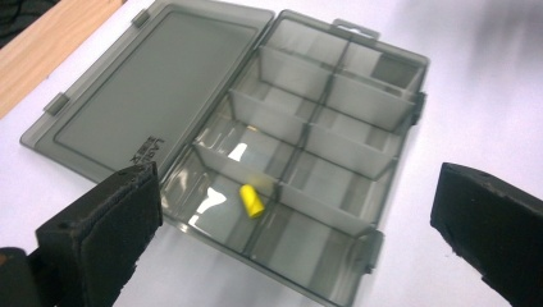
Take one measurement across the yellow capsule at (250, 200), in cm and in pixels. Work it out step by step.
Actual size ≈ 2.5 cm
Edge pixels: (243, 185), (258, 215)
Size in pixels = sqrt((258 - 243)^2 + (215 - 185)^2) = 34 px
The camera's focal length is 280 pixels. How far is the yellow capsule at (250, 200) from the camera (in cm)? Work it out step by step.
Distance = focal length * actual size / size in pixels = 280 * 2.5 / 34 = 20.6 cm
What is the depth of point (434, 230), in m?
0.21
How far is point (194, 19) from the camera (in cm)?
28.5
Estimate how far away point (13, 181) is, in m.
0.22
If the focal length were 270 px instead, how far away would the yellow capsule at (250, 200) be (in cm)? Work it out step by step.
Distance = focal length * actual size / size in pixels = 270 * 2.5 / 34 = 19.9 cm
